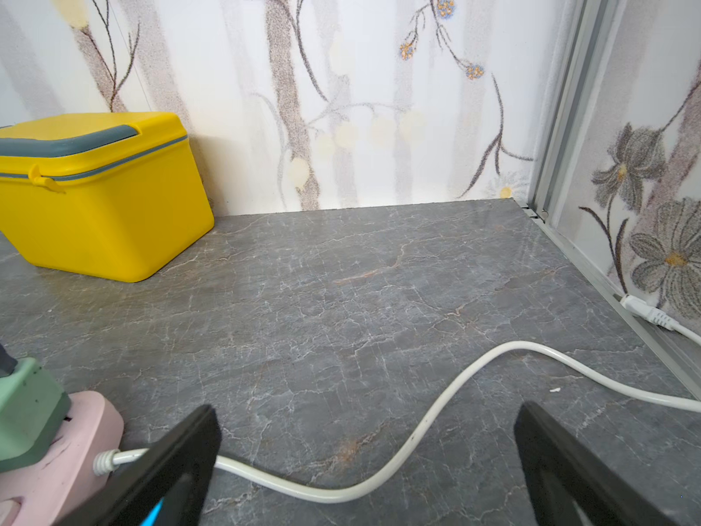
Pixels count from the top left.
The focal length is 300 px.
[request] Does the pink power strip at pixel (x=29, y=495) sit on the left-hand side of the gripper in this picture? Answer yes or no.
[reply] yes
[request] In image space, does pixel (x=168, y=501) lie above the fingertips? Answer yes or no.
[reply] no
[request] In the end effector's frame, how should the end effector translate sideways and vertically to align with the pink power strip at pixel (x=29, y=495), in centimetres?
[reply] left 18 centimetres, down 10 centimetres
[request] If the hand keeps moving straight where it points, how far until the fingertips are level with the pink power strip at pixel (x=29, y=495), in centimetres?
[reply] 3 centimetres
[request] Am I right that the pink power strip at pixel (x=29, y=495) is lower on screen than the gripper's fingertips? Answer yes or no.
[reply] yes
